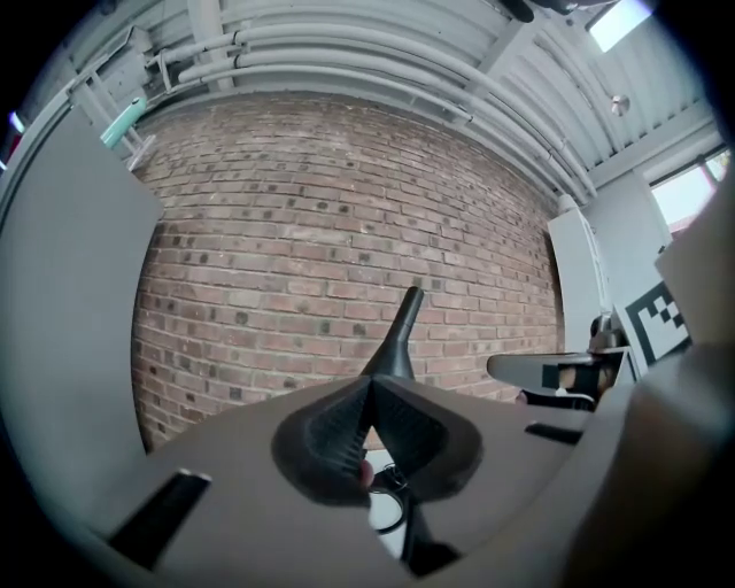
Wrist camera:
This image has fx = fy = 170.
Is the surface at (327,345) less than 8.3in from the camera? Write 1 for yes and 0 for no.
0
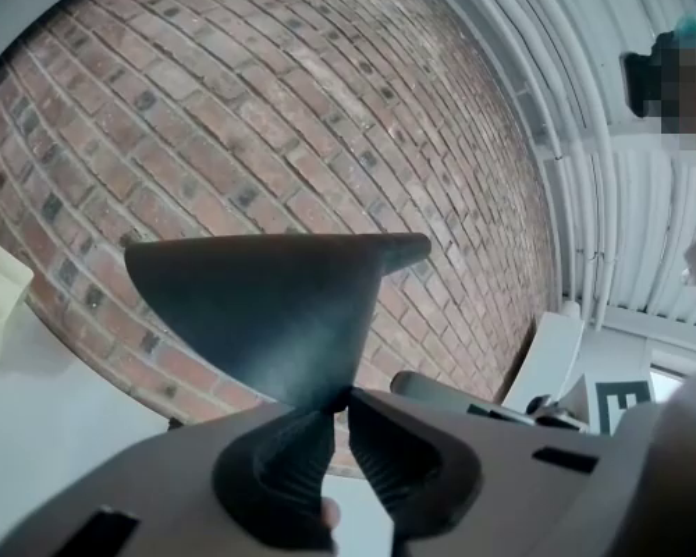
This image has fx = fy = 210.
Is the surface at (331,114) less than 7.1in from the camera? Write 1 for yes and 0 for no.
0
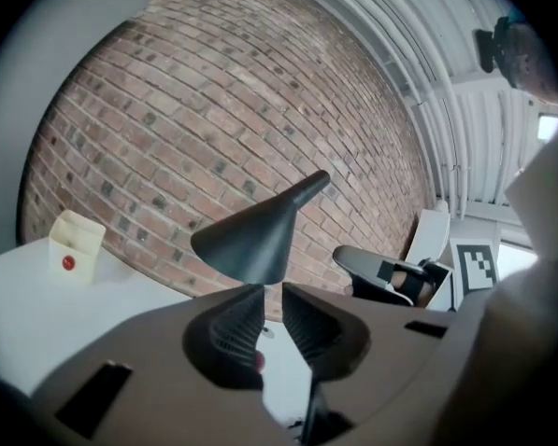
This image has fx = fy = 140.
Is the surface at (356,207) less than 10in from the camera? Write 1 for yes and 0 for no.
0
